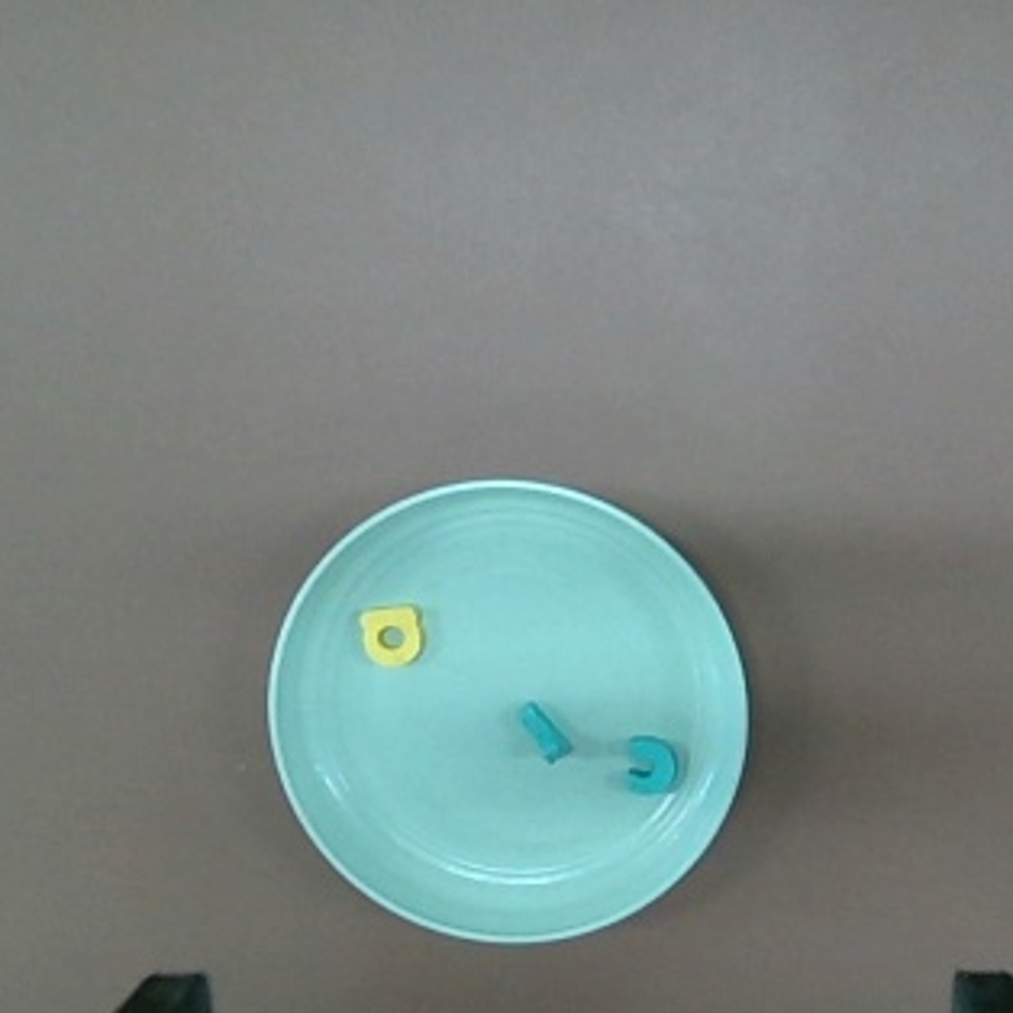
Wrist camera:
Query: The green plate less wide than 40 centimetres?
Options: Yes | No
Result: Yes
